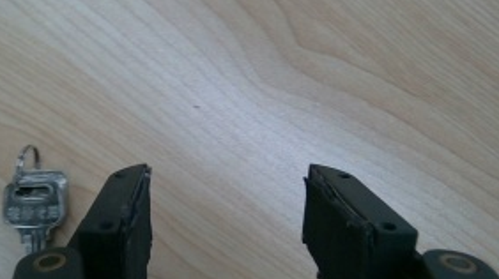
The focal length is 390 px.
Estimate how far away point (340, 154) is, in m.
0.178
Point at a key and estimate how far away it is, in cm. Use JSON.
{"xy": [34, 203], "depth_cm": 15.8}
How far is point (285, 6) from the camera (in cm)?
18.1
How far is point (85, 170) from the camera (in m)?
0.173
